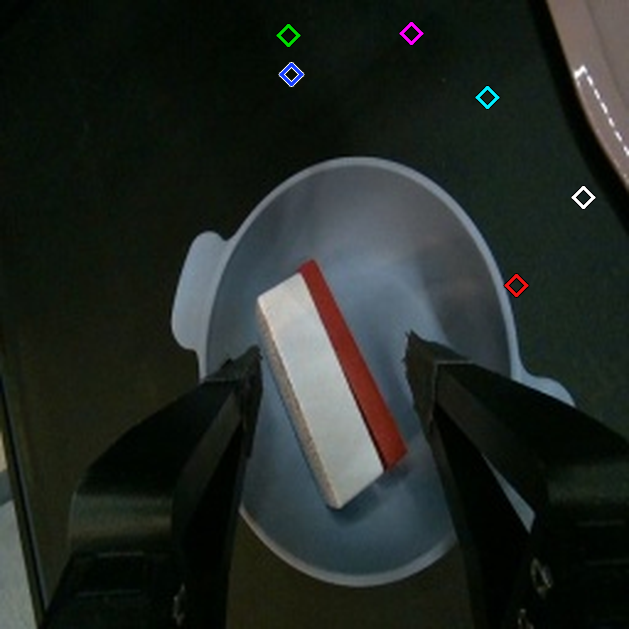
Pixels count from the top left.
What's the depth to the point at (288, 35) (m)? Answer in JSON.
{"result_m": 0.224}
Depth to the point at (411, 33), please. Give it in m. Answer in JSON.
{"result_m": 0.201}
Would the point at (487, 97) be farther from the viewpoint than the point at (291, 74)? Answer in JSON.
{"result": false}
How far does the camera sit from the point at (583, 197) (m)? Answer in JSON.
{"result_m": 0.169}
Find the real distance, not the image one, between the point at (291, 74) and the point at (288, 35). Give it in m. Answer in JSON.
{"result_m": 0.020}
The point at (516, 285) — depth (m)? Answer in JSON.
{"result_m": 0.174}
